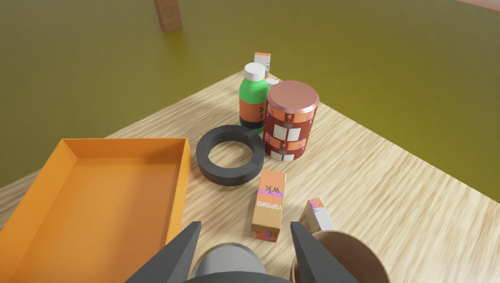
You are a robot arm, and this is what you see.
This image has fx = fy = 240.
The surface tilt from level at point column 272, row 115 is 90 degrees.
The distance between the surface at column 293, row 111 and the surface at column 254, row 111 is 0.092 m.
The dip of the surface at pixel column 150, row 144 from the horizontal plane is 90 degrees.
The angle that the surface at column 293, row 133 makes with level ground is 90 degrees.
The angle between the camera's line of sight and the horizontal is 48 degrees.
